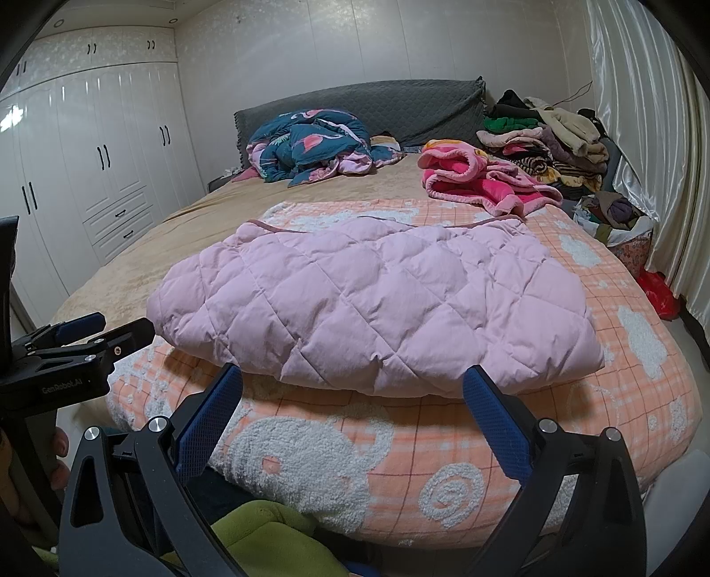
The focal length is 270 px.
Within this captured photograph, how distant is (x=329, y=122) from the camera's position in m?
1.423

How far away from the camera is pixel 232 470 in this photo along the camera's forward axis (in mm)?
248

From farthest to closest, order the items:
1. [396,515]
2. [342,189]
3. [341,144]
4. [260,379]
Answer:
[341,144] → [342,189] → [260,379] → [396,515]

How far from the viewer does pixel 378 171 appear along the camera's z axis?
4.167ft

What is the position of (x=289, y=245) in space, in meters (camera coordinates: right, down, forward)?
(-0.096, -0.069, 0.393)

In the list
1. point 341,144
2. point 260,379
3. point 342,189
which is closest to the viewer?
point 260,379

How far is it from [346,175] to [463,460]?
4.295ft

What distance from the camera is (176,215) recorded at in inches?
49.00

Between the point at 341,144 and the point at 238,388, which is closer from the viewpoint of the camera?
the point at 238,388

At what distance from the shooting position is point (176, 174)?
7.154 ft

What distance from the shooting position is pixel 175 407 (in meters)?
0.290

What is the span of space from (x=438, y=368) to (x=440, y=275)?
11.0 cm

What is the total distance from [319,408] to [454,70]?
2.506 meters

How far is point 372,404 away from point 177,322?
26.2 centimetres

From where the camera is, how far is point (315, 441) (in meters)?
0.253

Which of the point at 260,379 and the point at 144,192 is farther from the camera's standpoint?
the point at 144,192

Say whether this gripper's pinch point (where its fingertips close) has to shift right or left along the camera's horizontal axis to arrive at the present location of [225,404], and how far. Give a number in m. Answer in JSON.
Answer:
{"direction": "left", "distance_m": 0.054}

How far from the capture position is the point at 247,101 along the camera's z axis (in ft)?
6.589

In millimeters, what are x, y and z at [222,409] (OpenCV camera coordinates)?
(-53, 47, 93)

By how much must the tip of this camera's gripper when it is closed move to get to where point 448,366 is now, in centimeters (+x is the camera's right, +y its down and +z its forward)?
(7.9, 2.7, 8.6)

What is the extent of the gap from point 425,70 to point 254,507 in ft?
8.544

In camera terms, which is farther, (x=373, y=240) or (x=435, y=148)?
(x=435, y=148)

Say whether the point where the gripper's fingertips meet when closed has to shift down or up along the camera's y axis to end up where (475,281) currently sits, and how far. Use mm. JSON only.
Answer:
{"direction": "up", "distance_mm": 48}

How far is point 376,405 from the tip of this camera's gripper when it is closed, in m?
0.171

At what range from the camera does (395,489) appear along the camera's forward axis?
209 mm

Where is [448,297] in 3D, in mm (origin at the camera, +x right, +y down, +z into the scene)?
(96, 6, 266)

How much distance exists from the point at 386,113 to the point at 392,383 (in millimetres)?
2146
